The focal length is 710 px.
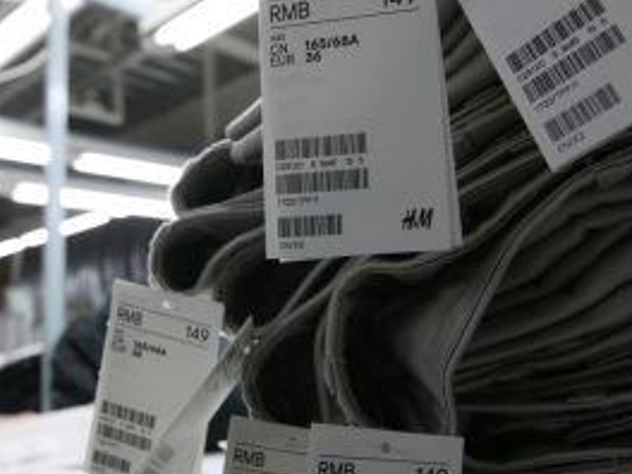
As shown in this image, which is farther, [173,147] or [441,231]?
[173,147]

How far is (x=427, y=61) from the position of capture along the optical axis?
0.30 meters

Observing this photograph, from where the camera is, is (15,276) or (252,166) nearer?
(252,166)

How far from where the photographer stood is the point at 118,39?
12.1 ft

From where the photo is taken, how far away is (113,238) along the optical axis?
5450mm

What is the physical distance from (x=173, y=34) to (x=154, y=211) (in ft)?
7.28

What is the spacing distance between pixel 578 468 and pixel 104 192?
3.53 meters

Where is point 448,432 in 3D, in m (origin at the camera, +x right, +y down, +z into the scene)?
(0.06, 0.09, 0.33)

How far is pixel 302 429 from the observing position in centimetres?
37

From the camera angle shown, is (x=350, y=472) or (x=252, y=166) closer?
(x=350, y=472)

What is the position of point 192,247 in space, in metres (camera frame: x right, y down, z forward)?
(-0.07, 0.01, 0.42)

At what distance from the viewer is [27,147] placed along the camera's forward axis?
8.18 ft

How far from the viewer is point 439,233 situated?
0.29m

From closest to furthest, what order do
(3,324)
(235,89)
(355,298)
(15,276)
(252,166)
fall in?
(355,298)
(252,166)
(3,324)
(235,89)
(15,276)

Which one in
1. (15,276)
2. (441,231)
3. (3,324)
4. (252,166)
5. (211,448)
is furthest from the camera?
(15,276)

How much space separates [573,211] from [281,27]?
151 millimetres

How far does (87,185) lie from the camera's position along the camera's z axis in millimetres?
3593

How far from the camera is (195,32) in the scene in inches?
70.3

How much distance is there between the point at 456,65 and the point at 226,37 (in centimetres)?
380

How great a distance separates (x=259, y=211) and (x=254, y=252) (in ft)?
0.09

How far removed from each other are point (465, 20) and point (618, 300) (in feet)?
0.46

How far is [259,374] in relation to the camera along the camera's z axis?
392 mm

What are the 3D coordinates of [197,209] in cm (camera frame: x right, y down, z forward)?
(-7, -2, 39)
